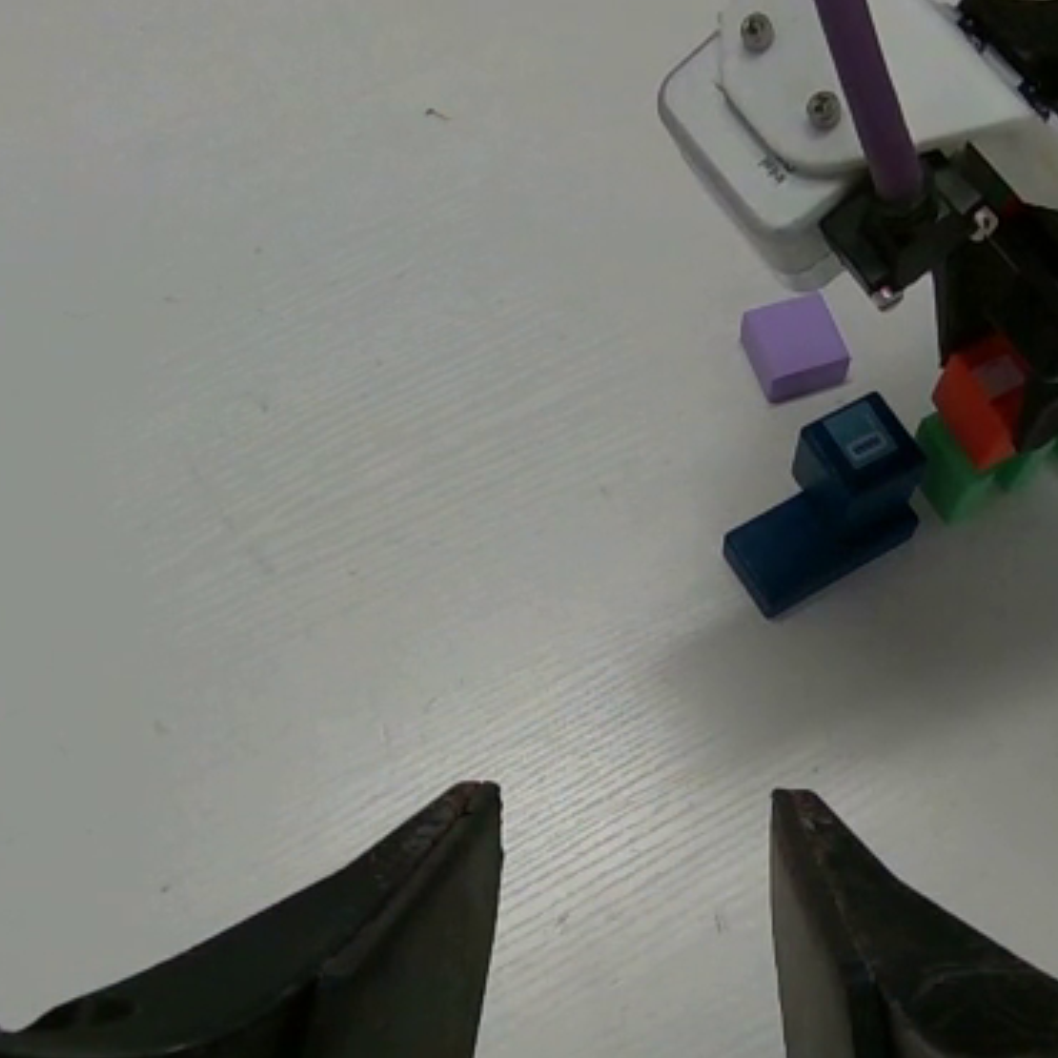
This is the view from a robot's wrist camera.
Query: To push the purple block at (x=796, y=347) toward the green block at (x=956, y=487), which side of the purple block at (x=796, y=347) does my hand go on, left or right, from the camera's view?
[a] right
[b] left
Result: [b] left
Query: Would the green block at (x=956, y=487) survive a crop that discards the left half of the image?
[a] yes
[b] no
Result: [a] yes
